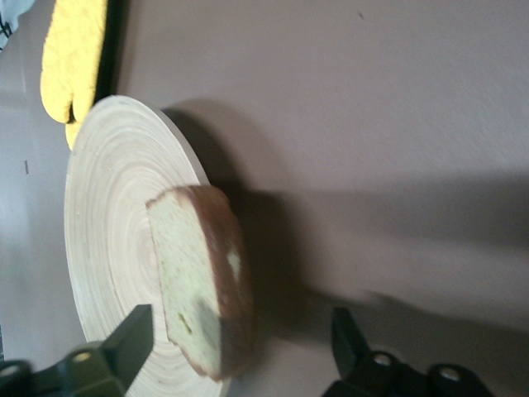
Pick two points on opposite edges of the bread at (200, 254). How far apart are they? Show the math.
Physical size ≈ 10.0 cm
Opposite edges: (189, 185), (221, 381)
Apparent size = √((221 − 189)² + (381 − 185)²) = 199 px
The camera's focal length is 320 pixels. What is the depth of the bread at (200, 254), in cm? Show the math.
Depth = focal length × physical size ÷ apparent size = 320 × 10.0 ÷ 199 = 16.1 cm
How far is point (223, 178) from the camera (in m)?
0.25
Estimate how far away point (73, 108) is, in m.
0.42
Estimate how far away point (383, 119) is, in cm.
16.3
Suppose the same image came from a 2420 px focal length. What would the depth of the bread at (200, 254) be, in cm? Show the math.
Depth = focal length × physical size ÷ apparent size = 2420 × 10.0 ÷ 199 = 121.6 cm
